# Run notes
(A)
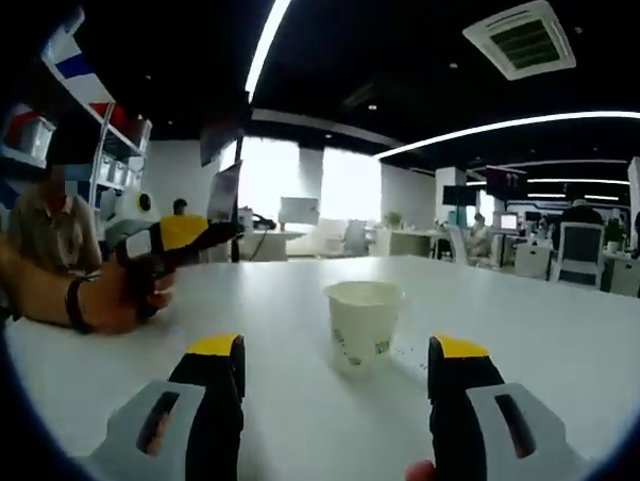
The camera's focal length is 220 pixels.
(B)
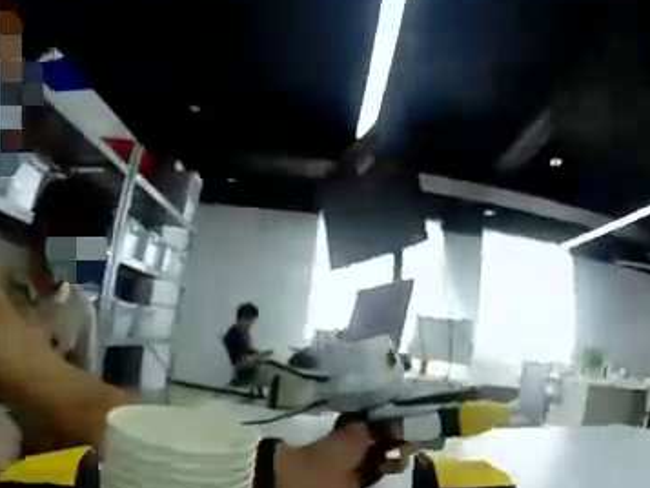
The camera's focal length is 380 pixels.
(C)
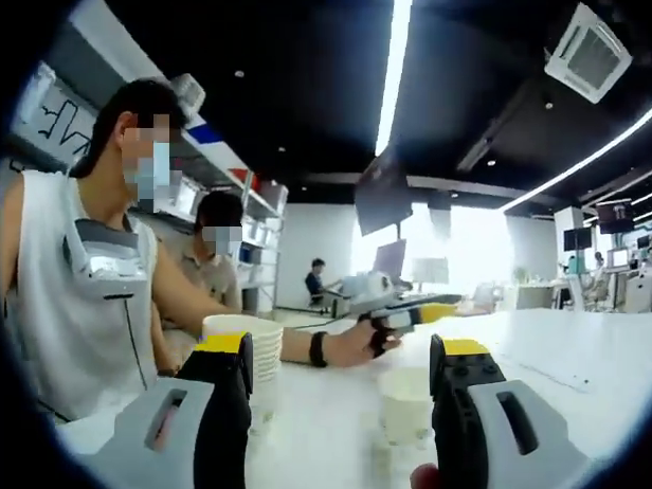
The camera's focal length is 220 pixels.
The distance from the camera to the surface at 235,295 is 1.051 m.
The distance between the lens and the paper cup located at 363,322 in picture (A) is 0.170 m.
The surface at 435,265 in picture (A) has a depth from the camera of 0.739 m.
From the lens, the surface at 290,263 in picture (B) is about 5.068 m away.
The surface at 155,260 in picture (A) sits 0.174 m from the camera.
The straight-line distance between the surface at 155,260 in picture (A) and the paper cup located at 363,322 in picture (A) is 0.198 m.
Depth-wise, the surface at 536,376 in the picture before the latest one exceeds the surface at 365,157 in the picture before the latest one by 1.867 m.
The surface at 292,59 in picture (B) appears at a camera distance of 2.727 m.
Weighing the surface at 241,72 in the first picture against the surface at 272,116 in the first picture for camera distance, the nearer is the surface at 241,72 in the first picture.
